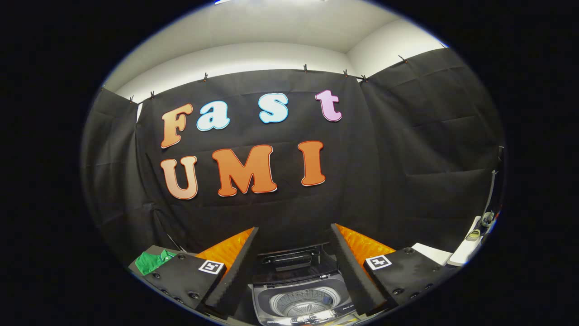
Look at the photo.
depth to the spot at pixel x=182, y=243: 0.832 m
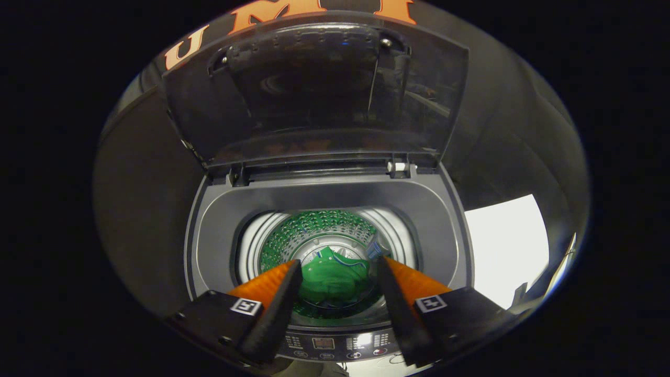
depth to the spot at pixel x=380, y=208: 0.252 m
